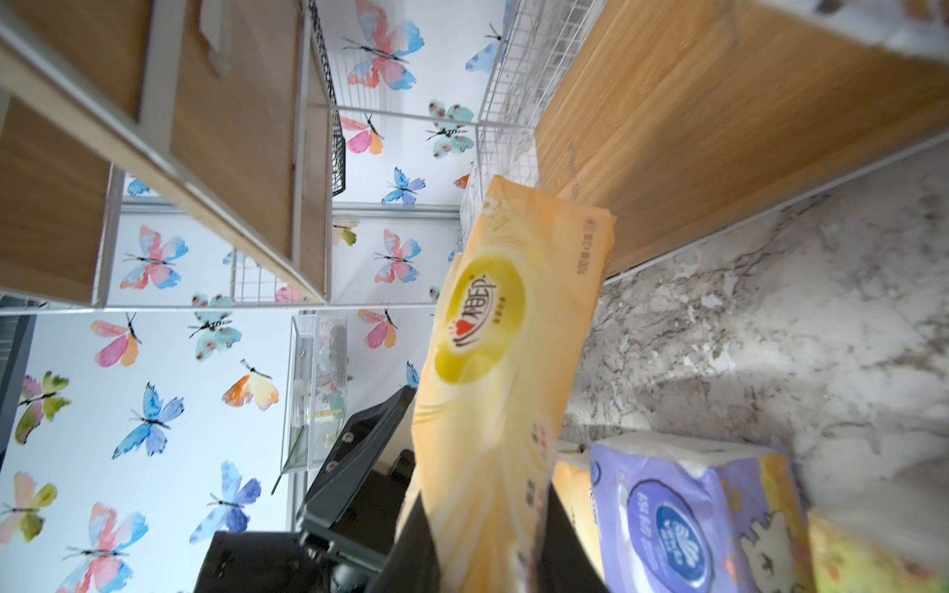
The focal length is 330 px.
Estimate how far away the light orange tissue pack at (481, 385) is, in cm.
7.9
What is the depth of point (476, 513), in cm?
6.6
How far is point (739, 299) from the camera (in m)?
0.177
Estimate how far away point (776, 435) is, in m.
0.161
